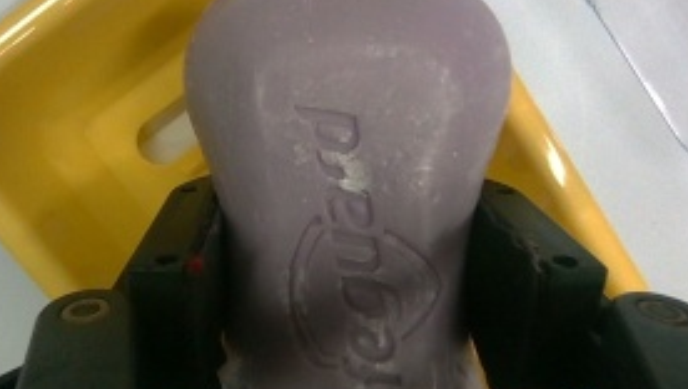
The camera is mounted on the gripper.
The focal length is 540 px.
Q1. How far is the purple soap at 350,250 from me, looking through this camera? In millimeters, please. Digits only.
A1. 74

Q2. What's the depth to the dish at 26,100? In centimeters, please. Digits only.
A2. 9.6

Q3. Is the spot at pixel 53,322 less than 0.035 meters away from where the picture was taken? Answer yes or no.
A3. no

